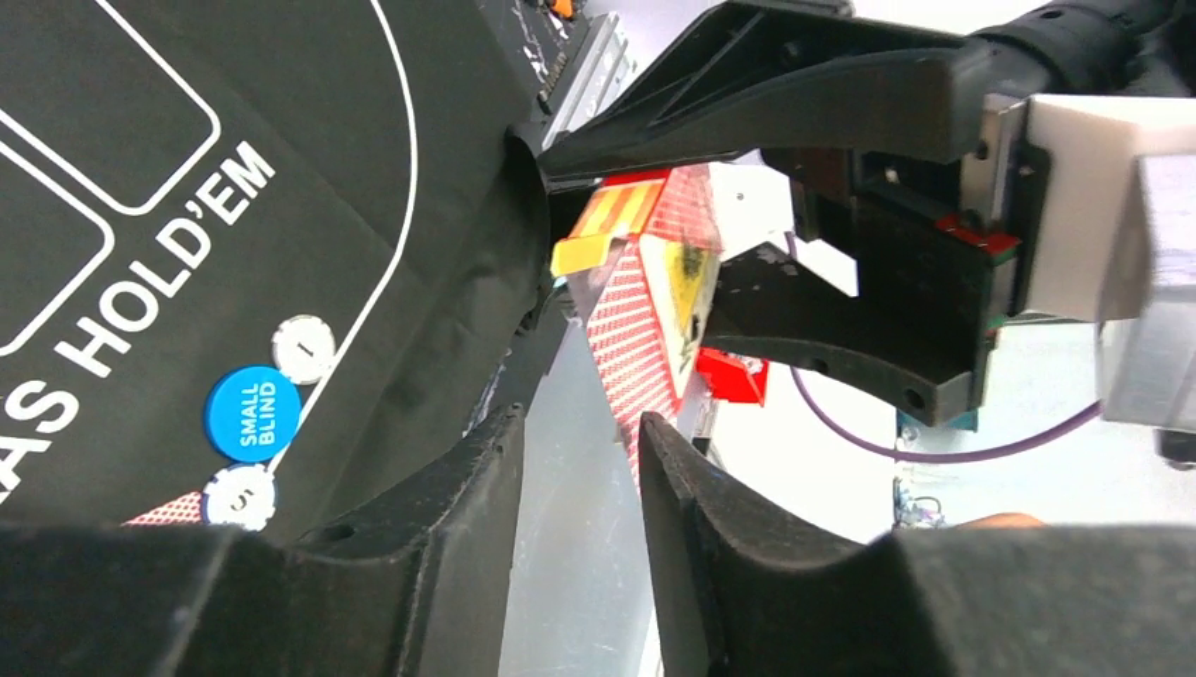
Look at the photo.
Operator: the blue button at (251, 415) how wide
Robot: About 0.048 meters
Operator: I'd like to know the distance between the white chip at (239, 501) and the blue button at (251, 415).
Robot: About 0.044 meters
